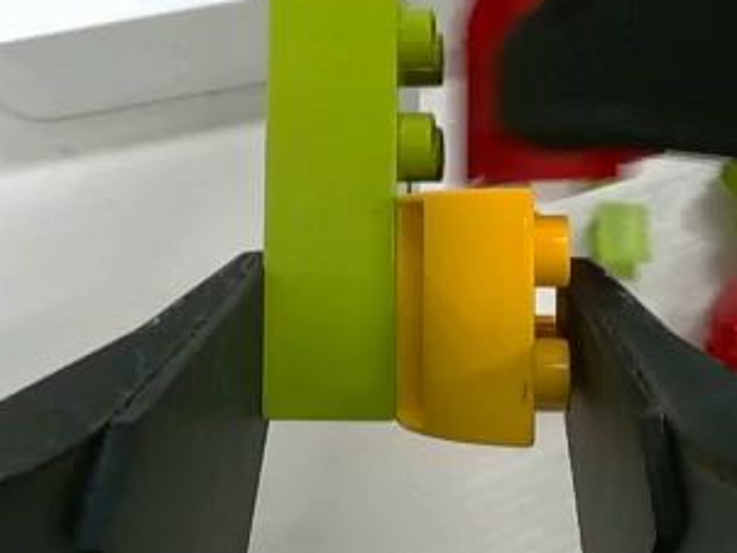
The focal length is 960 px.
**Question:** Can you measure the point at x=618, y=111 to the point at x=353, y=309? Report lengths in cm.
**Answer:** 4.6

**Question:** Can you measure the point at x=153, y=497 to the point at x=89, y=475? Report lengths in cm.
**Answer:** 1.6

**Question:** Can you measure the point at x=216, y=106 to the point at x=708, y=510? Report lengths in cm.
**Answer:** 22.9

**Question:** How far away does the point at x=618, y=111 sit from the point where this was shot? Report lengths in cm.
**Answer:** 10.9

